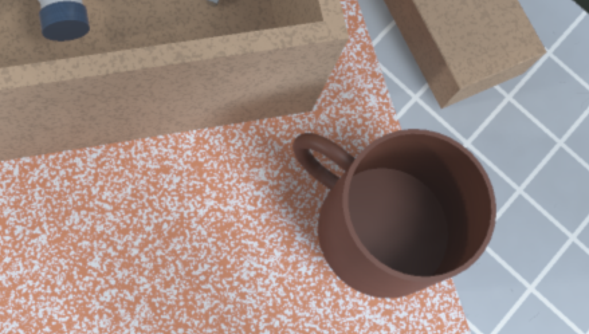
<question>Let me know the depth of the mug at pixel 400,211. Answer in a sentence.</question>
<answer>The depth is 21.9 in.</answer>
<question>Give me the range from the camera to pixel 19,8. Tell me briefly.</question>
<answer>21.8 in, roughly.</answer>
<question>Determine whether the box at pixel 459,16 is positioned at a distance of less than 10 in from the camera. Write 1 for yes and 0 for no.</question>
<answer>0</answer>
<question>Distance of pixel 393,282 from the lens? Tell me briefly.</question>
<answer>18.9 in, roughly.</answer>
<question>camera-to-pixel 396,152 minus camera-to-pixel 34,69? Answer in a sentence.</question>
<answer>My estimate is 4.0 in.</answer>
<question>Roughly how far is pixel 428,91 from the mug at pixel 400,211 in the actual scene? Tell me briefly.</question>
<answer>~3.6 in</answer>
<question>What is the distance between the camera and pixel 369,156? Tell me briefly.</question>
<answer>Somewhere near 20.2 in.</answer>
